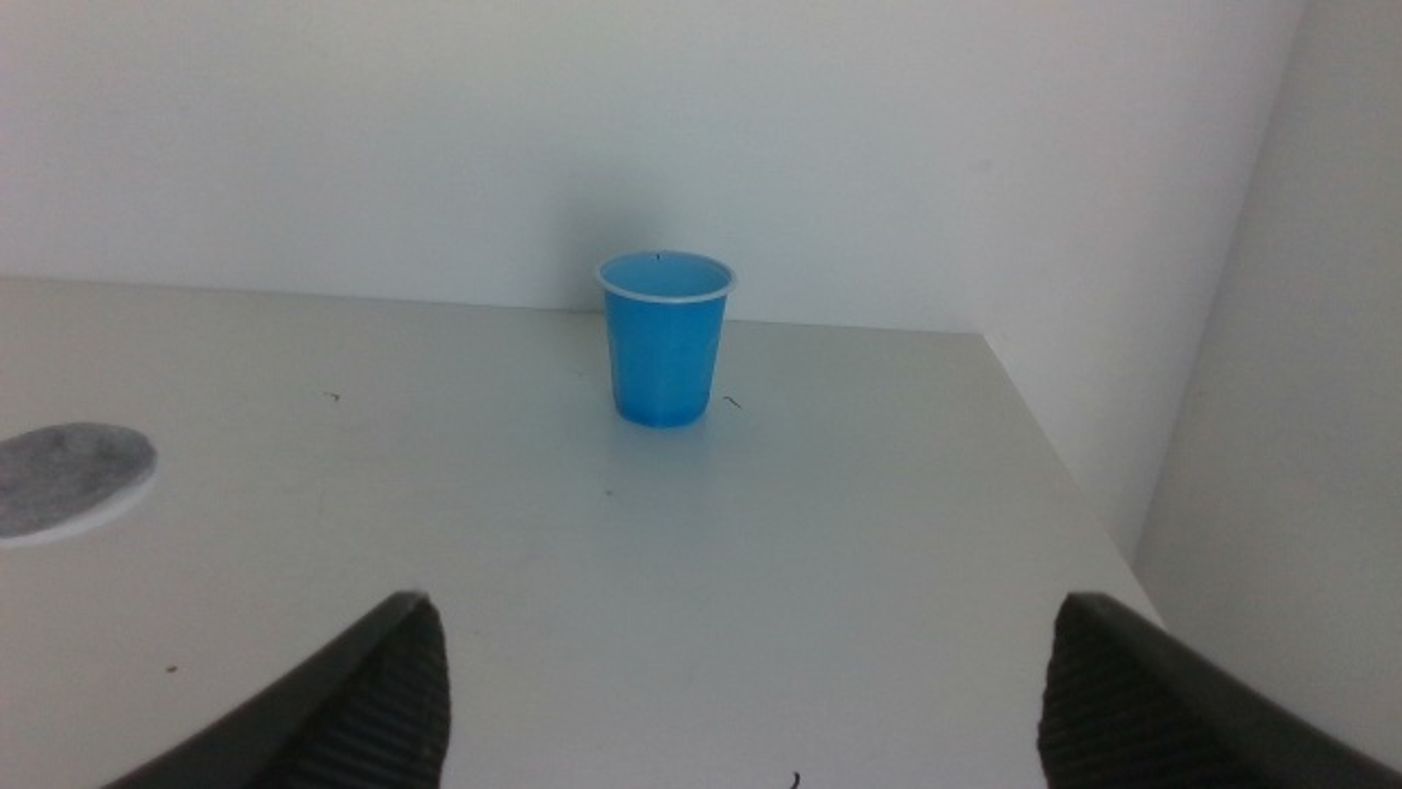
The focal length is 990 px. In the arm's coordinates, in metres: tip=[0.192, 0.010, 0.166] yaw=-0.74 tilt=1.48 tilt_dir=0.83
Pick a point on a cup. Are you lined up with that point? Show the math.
Cup: pixel (680, 351)
Going straight down, the gripper lands: below the picture
Error right in the picture ≈ -0.015 m
Error up in the picture ≈ 0.363 m
Picture right, in the arm's axes = (cos(yaw), sin(yaw)) = (cos(-0.74), sin(-0.74)) = (0.738, -0.674)
Picture up, in the arm's axes = (-sin(yaw), cos(yaw)) = (0.674, 0.738)
Move = error right × picture right + error up × picture up = -0.015 × (0.738, -0.674) + 0.363 × (0.674, 0.738) = (0.234, 0.278) m
Goal = tip + move = (0.192, 0.010) + (0.234, 0.278) = (0.426, 0.288) m
Distance to move = √(0.234² + 0.278²) = 0.363 m
Lined up (within 0.02 m)? 0.363 ≥ 0.02, so no
